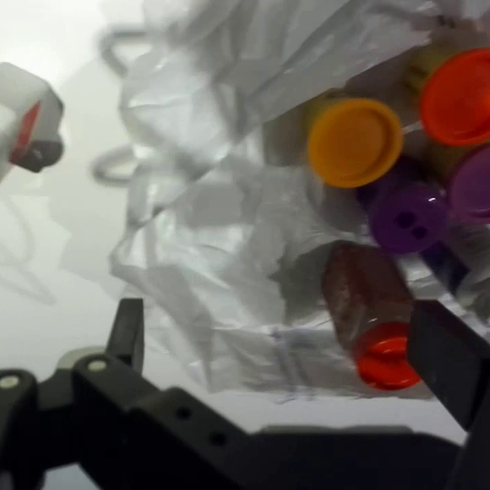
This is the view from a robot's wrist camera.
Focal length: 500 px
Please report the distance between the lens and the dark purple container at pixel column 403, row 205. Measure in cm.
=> The camera is 30 cm from the dark purple container at pixel column 403, row 205.
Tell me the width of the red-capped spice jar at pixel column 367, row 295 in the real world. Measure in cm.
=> 5 cm
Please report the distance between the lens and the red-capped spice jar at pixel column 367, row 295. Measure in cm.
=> The depth is 32 cm.
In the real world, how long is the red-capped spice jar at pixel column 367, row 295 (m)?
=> Estimated 0.11 m.
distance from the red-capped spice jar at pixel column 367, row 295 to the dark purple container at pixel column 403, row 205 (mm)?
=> About 62 mm.
